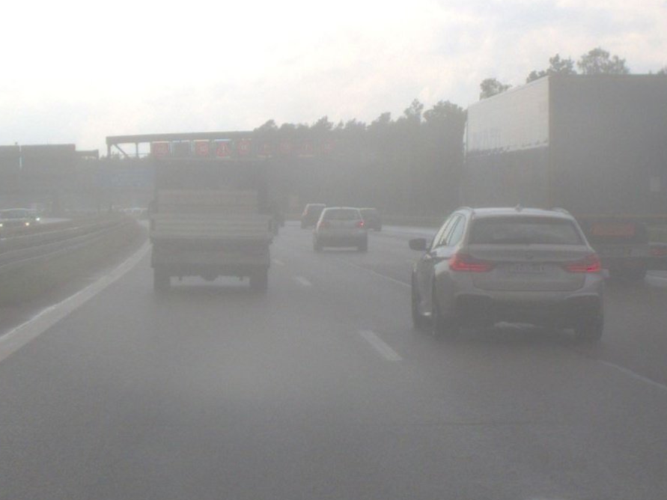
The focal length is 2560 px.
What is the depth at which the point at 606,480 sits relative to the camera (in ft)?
46.4

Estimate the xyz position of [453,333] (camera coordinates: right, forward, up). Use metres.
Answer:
(1.21, 26.13, -0.85)

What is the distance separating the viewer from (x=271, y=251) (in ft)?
137

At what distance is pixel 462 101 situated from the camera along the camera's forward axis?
48474mm

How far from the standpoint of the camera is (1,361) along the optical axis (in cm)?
2439

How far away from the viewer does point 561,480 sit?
14.2 m

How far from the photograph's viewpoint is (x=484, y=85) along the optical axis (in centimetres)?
4829

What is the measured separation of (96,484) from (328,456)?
6.18ft

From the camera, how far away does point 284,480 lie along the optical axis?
13.9m

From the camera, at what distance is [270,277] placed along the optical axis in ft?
138

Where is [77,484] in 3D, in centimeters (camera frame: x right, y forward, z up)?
(-139, 1388, -126)

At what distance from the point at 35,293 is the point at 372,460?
78.1 feet

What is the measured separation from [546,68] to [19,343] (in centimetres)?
2301

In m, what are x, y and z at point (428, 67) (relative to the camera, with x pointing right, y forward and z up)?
(1.80, 48.54, 3.42)

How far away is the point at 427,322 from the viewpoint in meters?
26.3
